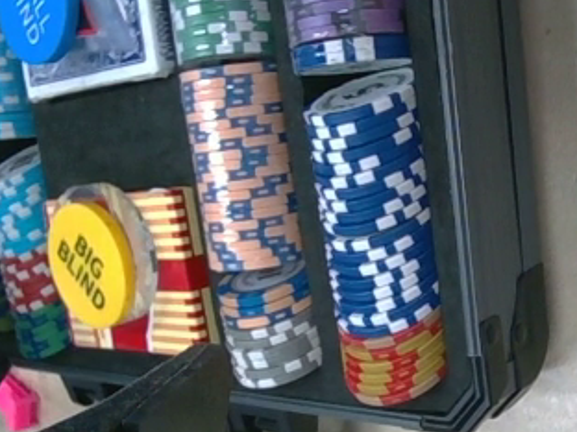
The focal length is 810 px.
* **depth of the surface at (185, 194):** 31.0 cm
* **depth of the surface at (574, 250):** 26.0 cm
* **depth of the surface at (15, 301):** 39.3 cm
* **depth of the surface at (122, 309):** 31.7 cm
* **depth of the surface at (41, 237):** 38.5 cm
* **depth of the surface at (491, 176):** 23.8 cm
